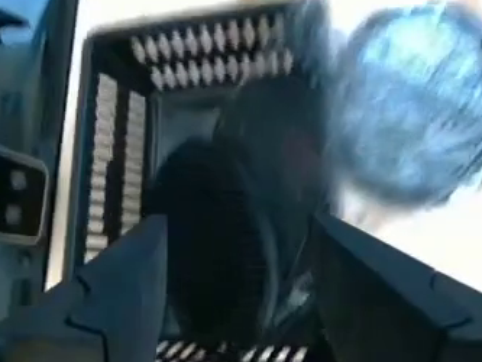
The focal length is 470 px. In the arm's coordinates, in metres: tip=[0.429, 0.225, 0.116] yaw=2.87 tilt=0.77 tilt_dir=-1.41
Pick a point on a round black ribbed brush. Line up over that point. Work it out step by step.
Round black ribbed brush: pixel (222, 241)
Where the gripper would land: (320, 266)
Gap right in the image ≈ -0.037 m
Gap up in the image ≈ 0.008 m
Image right, in the arm's axes = (cos(yaw), sin(yaw)) = (cos(2.87), sin(2.87)) = (-0.963, 0.268)
Image up, in the arm's axes = (-sin(yaw), cos(yaw)) = (-0.268, -0.963)
Move = gap right × image right + gap up × image up = -0.037 × (-0.963, 0.268) + 0.008 × (-0.268, -0.963) = (0.033, -0.018) m
New position = tip + move = (0.429, 0.225) + (0.033, -0.018) = (0.462, 0.207) m
Distance to move = √(0.033² + (-0.018)²) = 0.038 m
Already lined up (within 0.02 m)? 0.038 ≥ 0.02, so no
